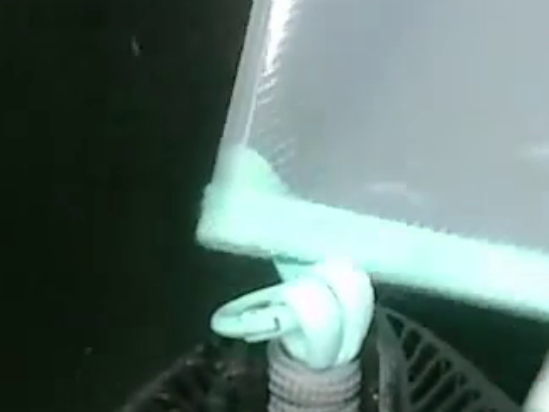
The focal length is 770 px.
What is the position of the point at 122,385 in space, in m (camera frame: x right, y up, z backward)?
(-0.035, -0.042, -0.183)

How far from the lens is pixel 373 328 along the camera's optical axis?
12.2 centimetres

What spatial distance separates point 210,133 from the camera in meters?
0.182

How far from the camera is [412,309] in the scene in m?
0.180

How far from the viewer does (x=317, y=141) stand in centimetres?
17.9

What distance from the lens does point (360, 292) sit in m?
0.120

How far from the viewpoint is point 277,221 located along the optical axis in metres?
0.155

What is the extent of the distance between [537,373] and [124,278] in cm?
10.1

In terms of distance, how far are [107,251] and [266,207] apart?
0.153 feet

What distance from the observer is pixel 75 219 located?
0.183 m

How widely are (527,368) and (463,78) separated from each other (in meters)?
0.072

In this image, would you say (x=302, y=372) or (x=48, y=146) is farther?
(x=48, y=146)

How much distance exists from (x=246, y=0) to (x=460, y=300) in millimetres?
86

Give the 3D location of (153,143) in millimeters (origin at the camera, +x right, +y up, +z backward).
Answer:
(-28, 14, -182)

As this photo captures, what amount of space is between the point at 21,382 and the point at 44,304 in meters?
0.019

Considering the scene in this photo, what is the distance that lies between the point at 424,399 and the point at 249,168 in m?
0.084

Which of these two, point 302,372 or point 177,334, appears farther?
point 177,334

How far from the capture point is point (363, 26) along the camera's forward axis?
179 mm

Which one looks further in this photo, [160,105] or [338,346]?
[160,105]

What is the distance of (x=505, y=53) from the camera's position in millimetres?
178

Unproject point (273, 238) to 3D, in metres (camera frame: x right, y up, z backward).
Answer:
(0.000, -0.006, -0.154)
